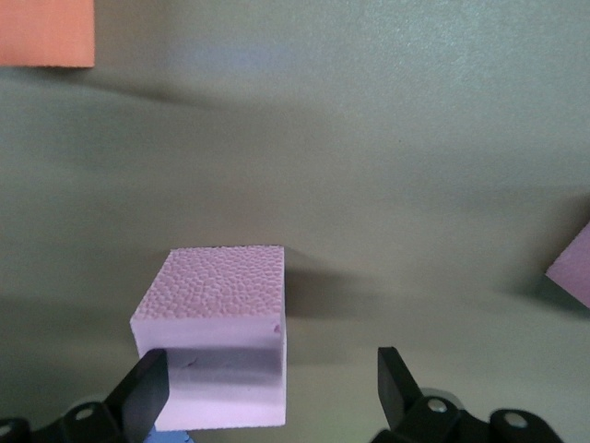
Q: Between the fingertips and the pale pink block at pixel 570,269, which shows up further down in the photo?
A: In the photo, the fingertips appear further down.
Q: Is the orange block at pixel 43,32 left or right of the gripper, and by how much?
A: 0.08 m to the left.
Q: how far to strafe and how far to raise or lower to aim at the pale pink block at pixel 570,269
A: Approximately 0.15 m to the right and 0.03 m up.
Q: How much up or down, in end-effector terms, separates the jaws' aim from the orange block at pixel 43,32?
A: Move 0.13 m up.
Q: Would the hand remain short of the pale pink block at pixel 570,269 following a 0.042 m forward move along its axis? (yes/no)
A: No
